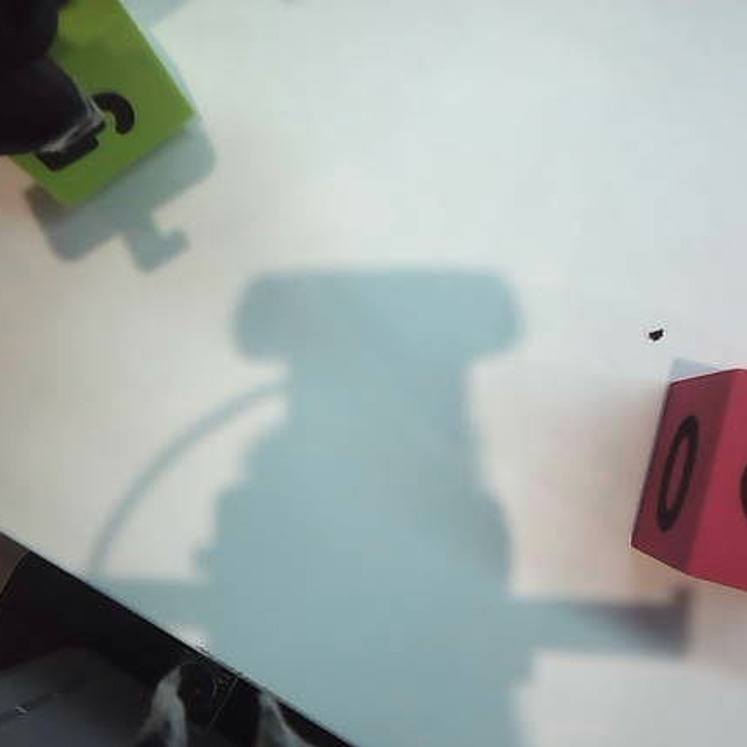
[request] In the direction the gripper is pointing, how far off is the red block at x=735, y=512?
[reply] 8.4 centimeters
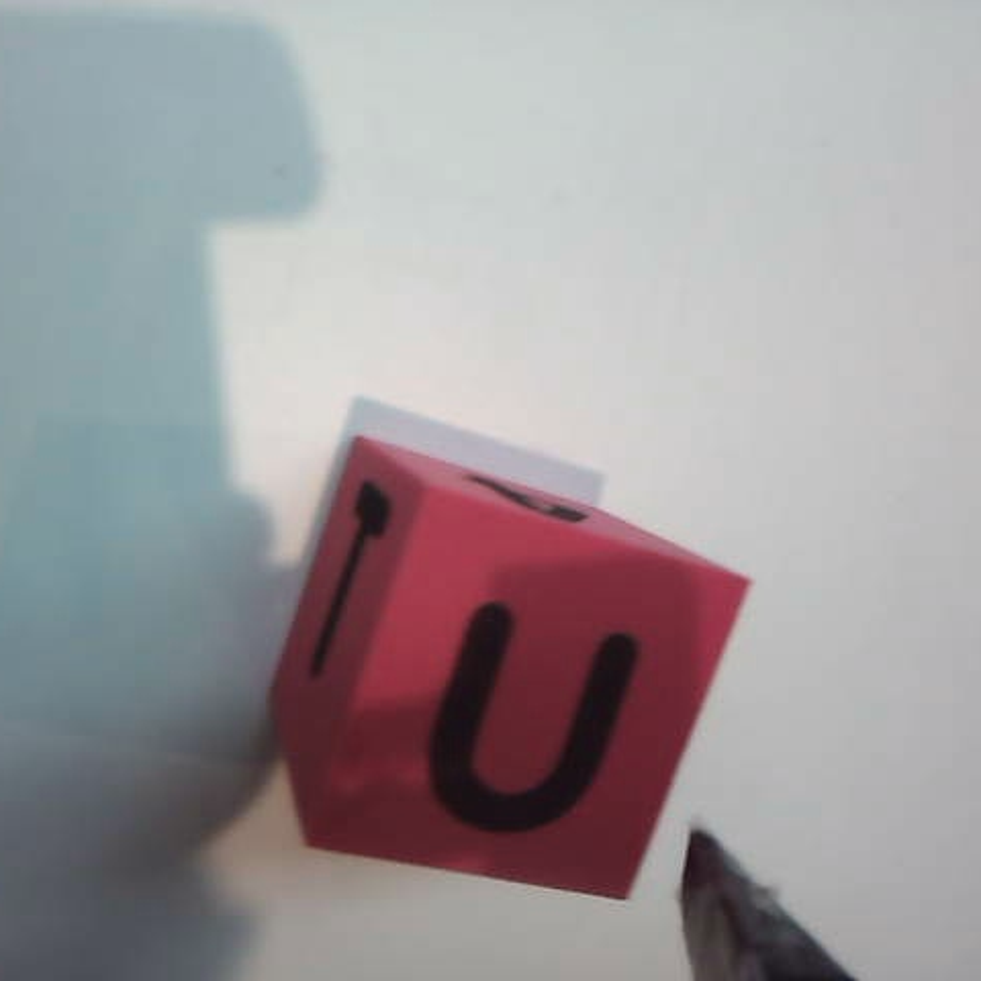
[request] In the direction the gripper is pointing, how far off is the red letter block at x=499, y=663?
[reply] 3.3 centimeters
